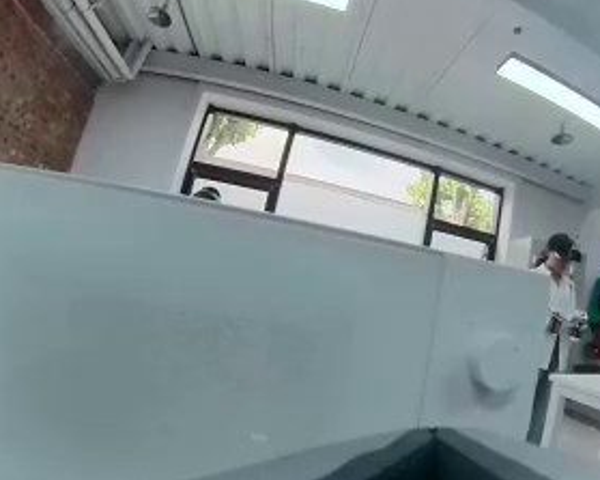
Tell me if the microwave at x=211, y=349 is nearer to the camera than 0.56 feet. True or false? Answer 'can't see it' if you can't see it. false
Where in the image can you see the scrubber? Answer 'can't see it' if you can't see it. can't see it
